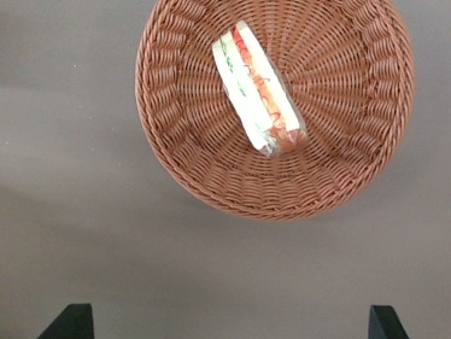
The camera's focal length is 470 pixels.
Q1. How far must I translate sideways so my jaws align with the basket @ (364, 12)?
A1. right 114 millimeters

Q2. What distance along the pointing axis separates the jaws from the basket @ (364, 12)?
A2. approx. 355 millimeters

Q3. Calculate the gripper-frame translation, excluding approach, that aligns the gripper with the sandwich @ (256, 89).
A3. right 1 millimeter, up 72 millimeters

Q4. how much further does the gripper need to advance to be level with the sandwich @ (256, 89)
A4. approx. 305 millimeters

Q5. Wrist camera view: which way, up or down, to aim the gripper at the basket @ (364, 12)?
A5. up

